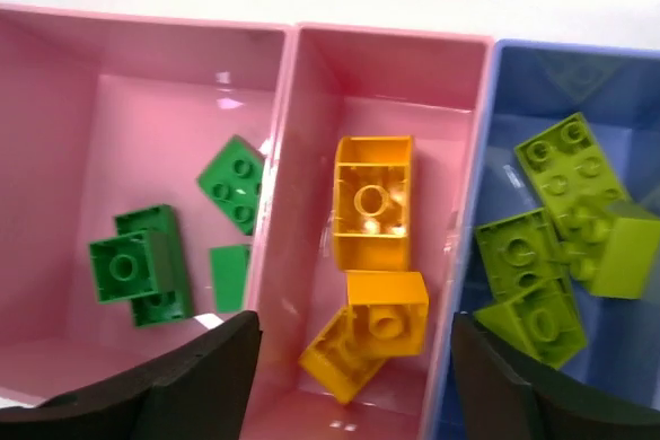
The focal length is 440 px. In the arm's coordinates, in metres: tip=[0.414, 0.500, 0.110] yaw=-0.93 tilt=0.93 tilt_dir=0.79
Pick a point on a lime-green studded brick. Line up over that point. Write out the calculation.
Lime-green studded brick: pixel (562, 160)
Spot straight below the gripper: (373, 315)
Gap right in the image ≈ 0.080 m
Gap up in the image ≈ 0.067 m
Image right, in the arm's axes = (cos(yaw), sin(yaw)) = (cos(-0.93), sin(-0.93)) = (0.598, -0.802)
Image up, in the arm's axes = (-sin(yaw), cos(yaw)) = (0.802, 0.598)
Move = gap right × image right + gap up × image up = 0.080 × (0.598, -0.802) + 0.067 × (0.802, 0.598) = (0.102, -0.024) m
New position = tip + move = (0.414, 0.500) + (0.102, -0.024) = (0.516, 0.476) m
Length of the move = √(0.102² + (-0.024)²) = 0.105 m
Lined up already (within 0.02 m)? 0.105 ≥ 0.02, so no
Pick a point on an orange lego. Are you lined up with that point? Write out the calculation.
Orange lego: pixel (372, 181)
Spot straight below the gripper: (373, 315)
Gap right in the image ≈ -0.002 m
Gap up in the image ≈ 0.056 m
Image right, in the arm's axes = (cos(yaw), sin(yaw)) = (cos(-0.93), sin(-0.93)) = (0.598, -0.802)
Image up, in the arm's axes = (-sin(yaw), cos(yaw)) = (0.802, 0.598)
Move = gap right × image right + gap up × image up = -0.002 × (0.598, -0.802) + 0.056 × (0.802, 0.598) = (0.044, 0.035) m
New position = tip + move = (0.414, 0.500) + (0.044, 0.035) = (0.458, 0.535) m
Length of the move = √(0.044² + 0.035²) = 0.056 m
Lined up (within 0.02 m)? 0.056 ≥ 0.02, so no
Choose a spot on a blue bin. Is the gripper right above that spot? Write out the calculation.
Blue bin: pixel (648, 104)
Spot straight below the gripper: (373, 315)
Gap right in the image ≈ 0.109 m
Gap up in the image ≈ 0.084 m
Image right, in the arm's axes = (cos(yaw), sin(yaw)) = (cos(-0.93), sin(-0.93)) = (0.598, -0.802)
Image up, in the arm's axes = (-sin(yaw), cos(yaw)) = (0.802, 0.598)
Move = gap right × image right + gap up × image up = 0.109 × (0.598, -0.802) + 0.084 × (0.802, 0.598) = (0.133, -0.037) m
New position = tip + move = (0.414, 0.500) + (0.133, -0.037) = (0.547, 0.463) m
Length of the move = √(0.133² + (-0.037)²) = 0.138 m
Lined up (within 0.02 m)? 0.138 ≥ 0.02, so no
